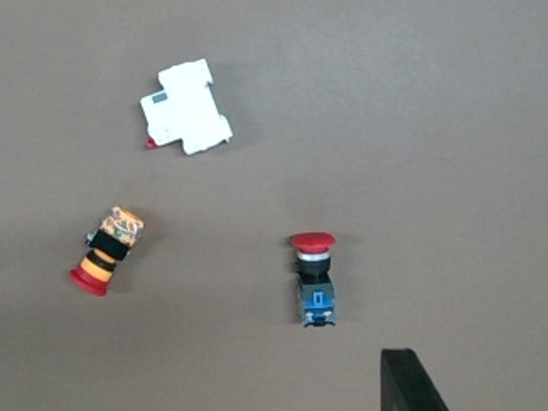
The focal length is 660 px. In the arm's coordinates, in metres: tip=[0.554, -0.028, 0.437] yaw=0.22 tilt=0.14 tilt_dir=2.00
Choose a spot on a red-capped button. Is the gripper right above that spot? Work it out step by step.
Red-capped button: at (307, 241)
Going straight down, the gripper lands at: (230, 201)
Offset right in the picture ~ 0.068 m
Offset up in the picture ~ -0.034 m
Picture right, in the arm's axes = (cos(yaw), sin(yaw)) = (cos(0.22), sin(0.22)) = (0.976, 0.218)
Picture up, in the arm's axes = (-sin(yaw), cos(yaw)) = (-0.218, 0.976)
Move = offset right * picture right + offset up * picture up = 0.068 * (0.976, 0.218) + (-0.034) * (-0.218, 0.976) = (0.074, -0.018) m
Target = tip + move = (0.554, -0.028) + (0.074, -0.018) = (0.628, -0.046) m
Length of the move = sqrt(0.074**2 + (-0.018)**2) = 0.076 m
Lined up (within 0.02 m)? 0.076 >= 0.02, so no
